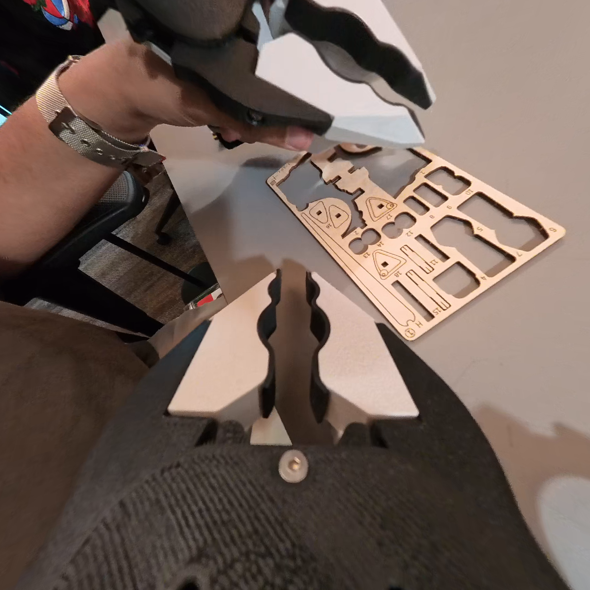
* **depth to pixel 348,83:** 12.1 cm.
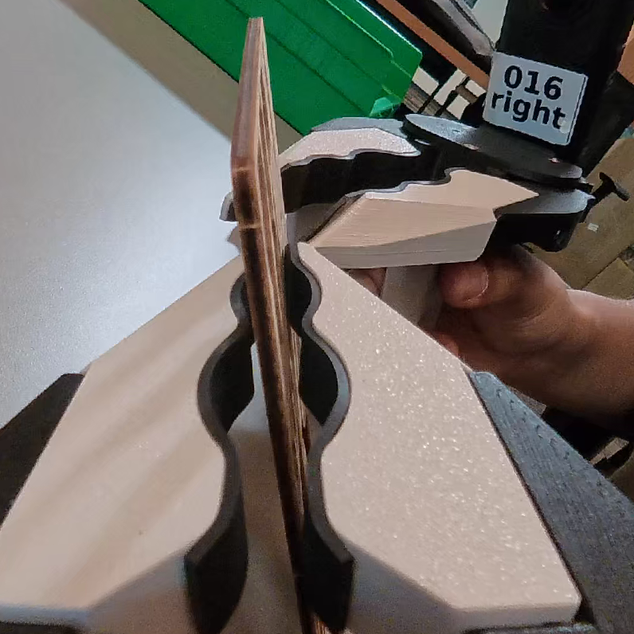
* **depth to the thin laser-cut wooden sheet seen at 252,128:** 10.0 cm.
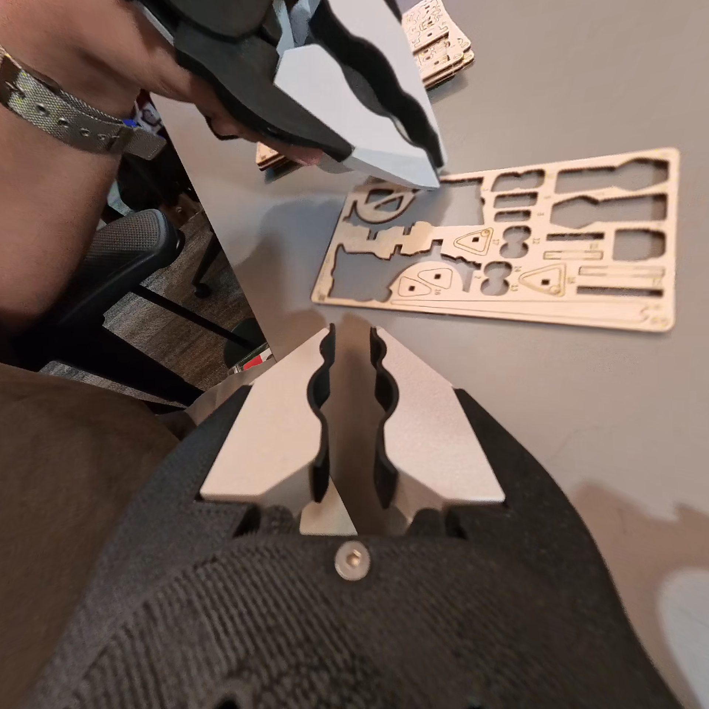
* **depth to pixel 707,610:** 8.8 cm.
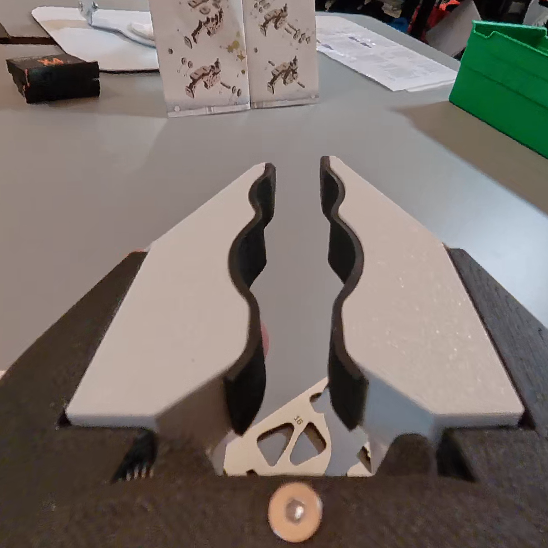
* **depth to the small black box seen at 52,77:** 33.1 cm.
